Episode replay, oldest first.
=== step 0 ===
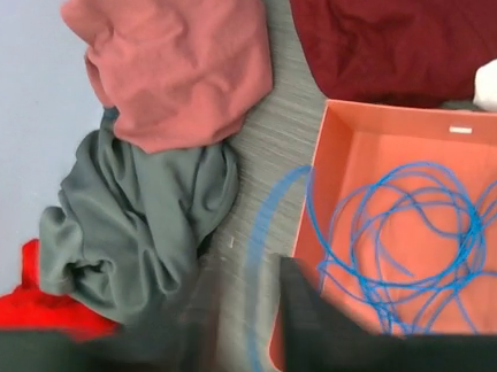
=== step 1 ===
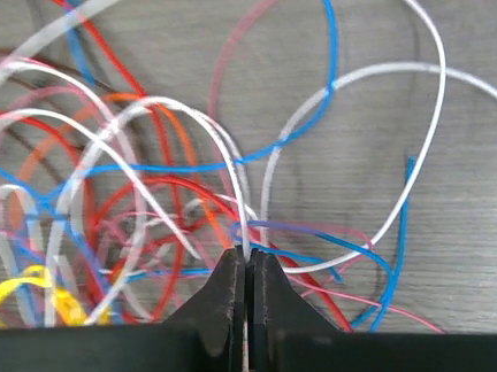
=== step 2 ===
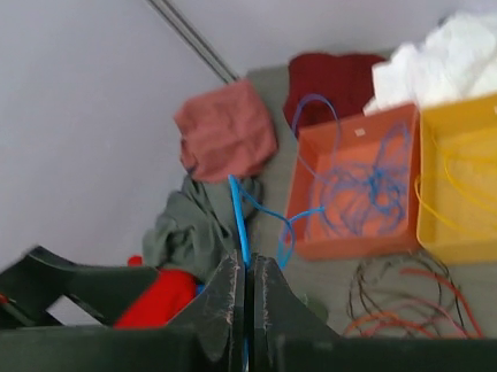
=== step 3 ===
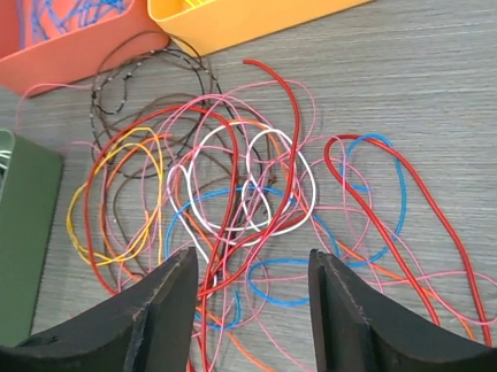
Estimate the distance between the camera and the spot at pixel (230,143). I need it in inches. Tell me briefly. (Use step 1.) Approximately 8.0 inches.
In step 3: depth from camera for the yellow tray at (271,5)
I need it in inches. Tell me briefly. It's roughly 13.6 inches from the lens.
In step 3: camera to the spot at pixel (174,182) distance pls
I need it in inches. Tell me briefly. Looks like 14.8 inches.
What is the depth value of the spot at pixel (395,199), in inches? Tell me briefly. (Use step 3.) The camera is 12.1 inches from the spot at pixel (395,199).
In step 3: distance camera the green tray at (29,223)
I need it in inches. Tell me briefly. It's 15.2 inches away.
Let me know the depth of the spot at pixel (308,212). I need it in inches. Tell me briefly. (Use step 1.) 7.8 inches from the camera.
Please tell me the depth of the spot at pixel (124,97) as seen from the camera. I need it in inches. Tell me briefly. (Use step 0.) Roughly 16.0 inches from the viewpoint.
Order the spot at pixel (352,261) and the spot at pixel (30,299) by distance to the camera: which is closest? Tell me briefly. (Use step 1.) Going with the spot at pixel (352,261).
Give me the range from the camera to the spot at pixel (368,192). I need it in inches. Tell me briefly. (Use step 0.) Approximately 14.1 inches.
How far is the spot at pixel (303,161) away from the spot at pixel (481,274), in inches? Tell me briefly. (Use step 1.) About 3.4 inches, straight-line.
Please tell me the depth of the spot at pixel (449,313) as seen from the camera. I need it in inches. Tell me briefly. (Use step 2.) Somewhere near 19.3 inches.
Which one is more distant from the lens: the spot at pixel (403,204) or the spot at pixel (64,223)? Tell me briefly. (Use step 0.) The spot at pixel (64,223) lies farther out.
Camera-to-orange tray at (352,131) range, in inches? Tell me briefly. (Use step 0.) Approximately 14.6 inches.
